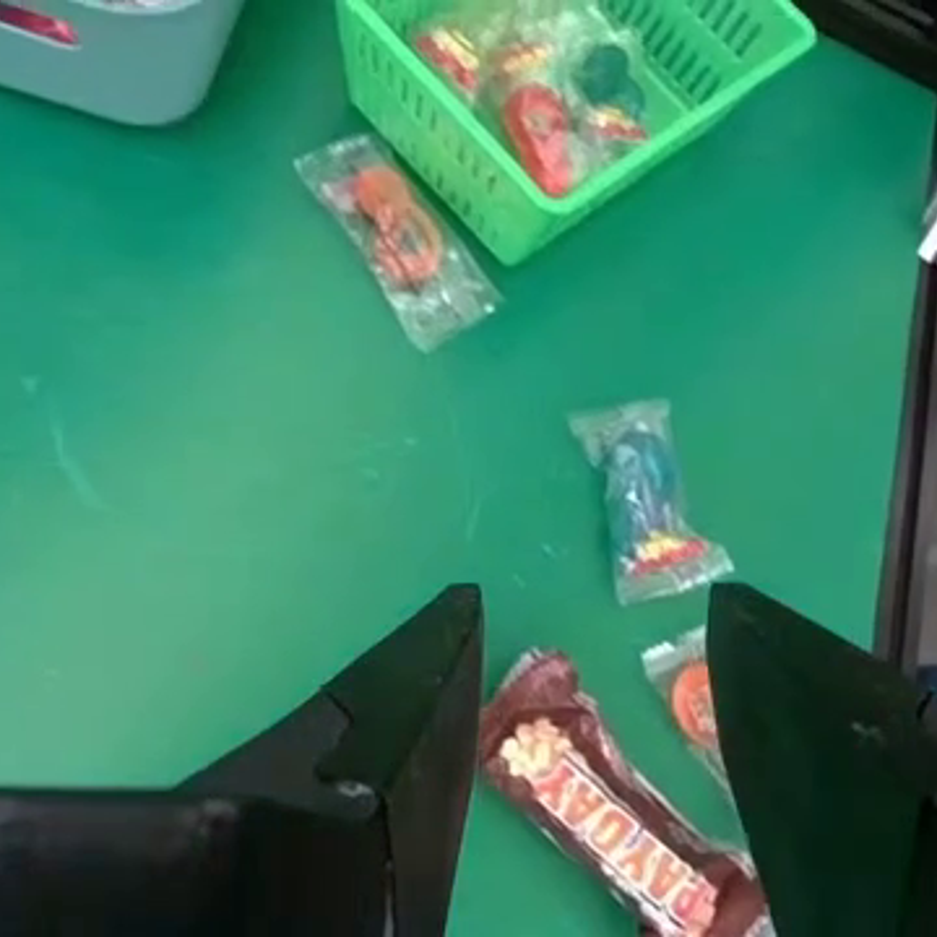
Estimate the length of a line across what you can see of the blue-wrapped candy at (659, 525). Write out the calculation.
True size ≈ 6.8 cm
Opposite edges: (627, 407), (678, 593)
Size in the image = √((678 - 627)² + (593 - 407)²) = 193 px
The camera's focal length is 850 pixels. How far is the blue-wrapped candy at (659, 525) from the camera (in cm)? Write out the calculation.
Distance from the camera = focal length × true size / size in the image = 850 × 6.8 / 193 = 29.9 cm
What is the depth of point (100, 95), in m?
0.267
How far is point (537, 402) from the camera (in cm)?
29.3
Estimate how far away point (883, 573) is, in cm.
31.1
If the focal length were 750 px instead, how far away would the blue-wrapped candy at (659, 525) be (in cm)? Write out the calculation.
Distance from the camera = focal length × true size / size in the image = 750 × 6.8 / 193 = 26.4 cm
